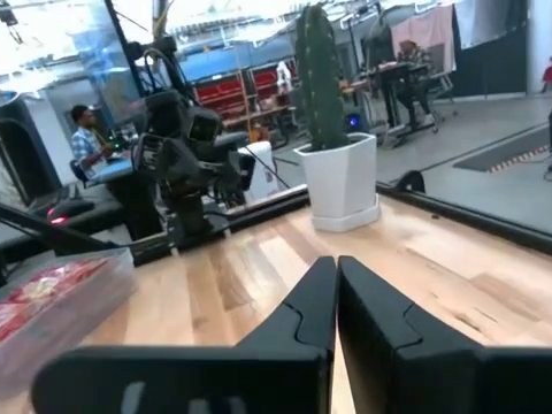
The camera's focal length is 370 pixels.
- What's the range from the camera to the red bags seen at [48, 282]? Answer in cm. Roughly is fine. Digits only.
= 57
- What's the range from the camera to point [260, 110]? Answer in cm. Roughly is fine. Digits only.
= 482
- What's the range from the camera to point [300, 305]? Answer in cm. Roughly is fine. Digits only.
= 7
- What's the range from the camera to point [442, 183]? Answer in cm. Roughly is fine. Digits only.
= 297
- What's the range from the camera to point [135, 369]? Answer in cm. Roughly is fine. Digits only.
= 3
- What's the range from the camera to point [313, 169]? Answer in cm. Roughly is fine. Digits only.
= 61
